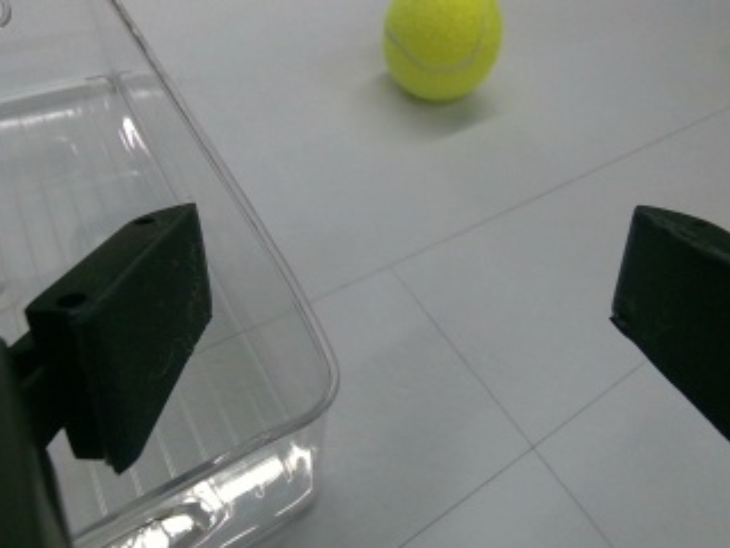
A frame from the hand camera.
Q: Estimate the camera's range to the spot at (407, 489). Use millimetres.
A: 161 millimetres
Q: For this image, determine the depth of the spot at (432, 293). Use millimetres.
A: 209 millimetres
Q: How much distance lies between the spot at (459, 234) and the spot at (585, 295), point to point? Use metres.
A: 0.062 metres
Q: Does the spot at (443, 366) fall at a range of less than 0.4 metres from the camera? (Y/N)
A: Y
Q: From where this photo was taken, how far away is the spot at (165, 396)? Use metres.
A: 0.085 metres
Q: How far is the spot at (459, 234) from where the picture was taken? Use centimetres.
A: 23.1 centimetres
